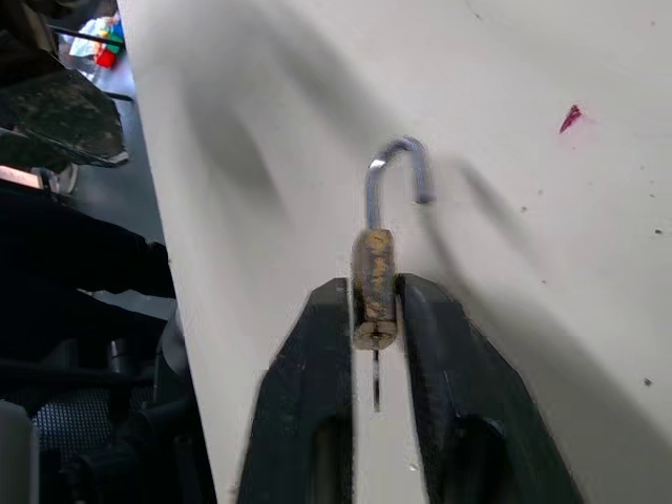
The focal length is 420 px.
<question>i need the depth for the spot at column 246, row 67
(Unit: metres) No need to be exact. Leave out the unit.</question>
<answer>0.19</answer>
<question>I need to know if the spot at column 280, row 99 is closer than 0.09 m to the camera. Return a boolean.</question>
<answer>False</answer>
